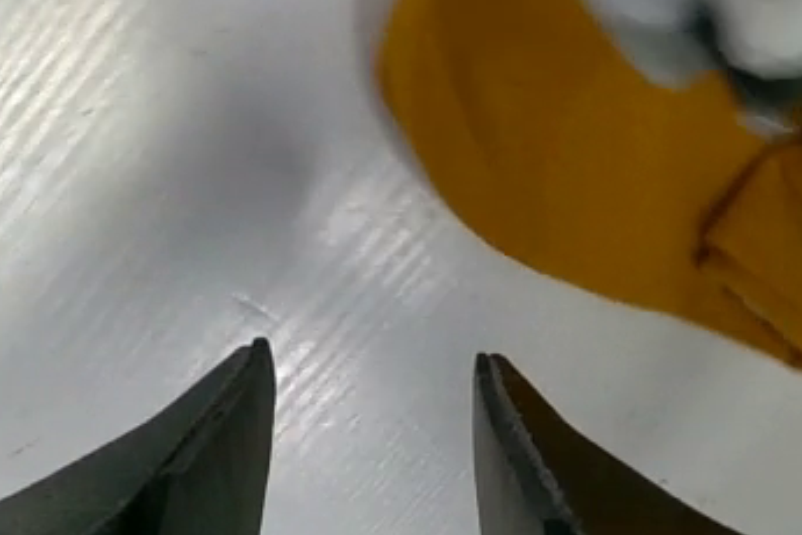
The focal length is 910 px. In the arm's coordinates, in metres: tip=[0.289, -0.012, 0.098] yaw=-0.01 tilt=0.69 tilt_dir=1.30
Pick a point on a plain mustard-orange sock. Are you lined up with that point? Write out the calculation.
Plain mustard-orange sock: at (631, 187)
Going straight down, the gripper lands at: (313, 252)
Error right in the image ≈ 0.085 m
Error up in the image ≈ 0.017 m
Image right, in the arm's axes = (cos(yaw), sin(yaw)) = (cos(-0.01), sin(-0.01)) = (1.000, -0.010)
Image up, in the arm's axes = (-sin(yaw), cos(yaw)) = (0.010, 1.000)
Move = error right × image right + error up × image up = 0.085 × (1.000, -0.010) + 0.017 × (0.010, 1.000) = (0.085, 0.016) m
Goal = tip + move = (0.289, -0.012) + (0.085, 0.016) = (0.374, 0.004) m
Distance to move = √(0.085² + 0.016²) = 0.086 m
Lined up (within 0.02 m)? 0.086 ≥ 0.02, so no
